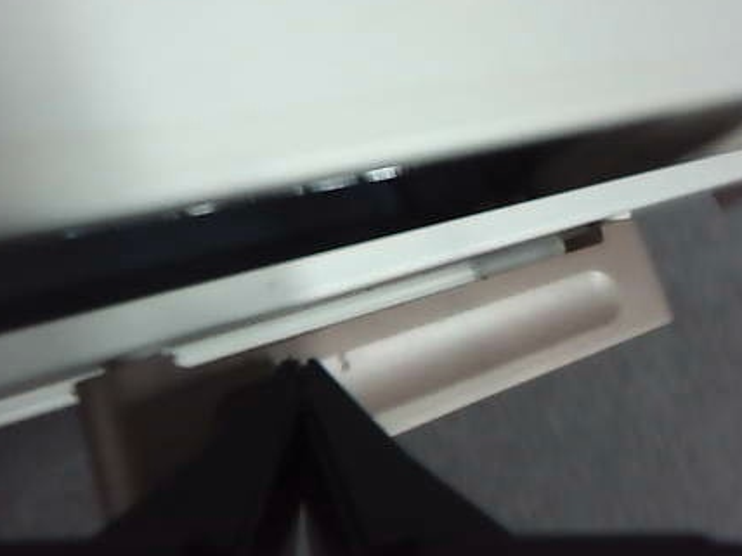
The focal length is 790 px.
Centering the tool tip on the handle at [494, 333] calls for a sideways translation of 4 cm right.
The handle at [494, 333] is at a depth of 15 cm.
